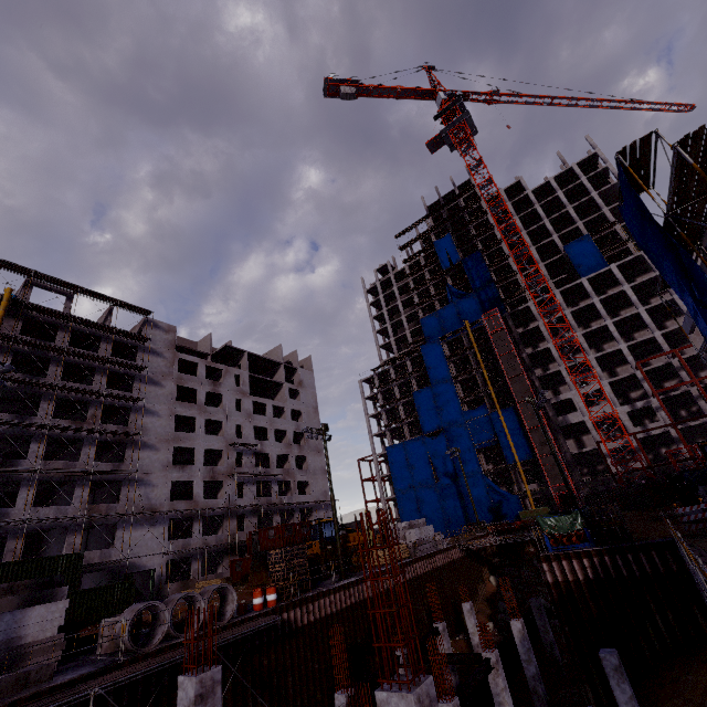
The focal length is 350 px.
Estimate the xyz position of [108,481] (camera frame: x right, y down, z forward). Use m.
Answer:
(-24.85, 12.96, 35.91)

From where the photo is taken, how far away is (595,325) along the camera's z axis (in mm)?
55812

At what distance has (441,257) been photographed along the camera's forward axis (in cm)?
7450

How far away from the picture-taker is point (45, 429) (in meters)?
33.3

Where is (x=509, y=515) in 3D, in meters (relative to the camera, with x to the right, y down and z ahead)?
(22.36, 23.15, 50.56)

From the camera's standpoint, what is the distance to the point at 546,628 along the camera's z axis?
2338cm

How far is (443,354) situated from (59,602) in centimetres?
5764

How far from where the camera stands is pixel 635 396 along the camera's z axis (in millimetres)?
50438

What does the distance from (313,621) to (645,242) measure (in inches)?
1050

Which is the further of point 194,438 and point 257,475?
point 257,475

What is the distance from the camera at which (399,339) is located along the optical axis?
79.6 m

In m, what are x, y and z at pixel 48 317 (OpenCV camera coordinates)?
(-32.08, -3.77, 37.12)

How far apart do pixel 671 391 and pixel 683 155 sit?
5101 cm

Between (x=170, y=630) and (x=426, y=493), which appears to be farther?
(x=426, y=493)

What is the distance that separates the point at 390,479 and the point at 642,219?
62.6m

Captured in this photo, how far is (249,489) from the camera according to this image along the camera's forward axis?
158 ft

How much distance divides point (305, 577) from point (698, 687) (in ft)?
61.6

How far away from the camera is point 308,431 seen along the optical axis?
29.5 meters

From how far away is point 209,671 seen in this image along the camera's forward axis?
7.25 metres

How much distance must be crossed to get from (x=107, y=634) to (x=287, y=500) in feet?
124

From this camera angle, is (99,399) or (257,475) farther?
(257,475)

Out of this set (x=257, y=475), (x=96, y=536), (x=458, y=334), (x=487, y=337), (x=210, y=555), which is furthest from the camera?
(x=458, y=334)

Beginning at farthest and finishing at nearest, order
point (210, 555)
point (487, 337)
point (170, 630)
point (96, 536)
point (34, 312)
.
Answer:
point (487, 337), point (210, 555), point (96, 536), point (34, 312), point (170, 630)
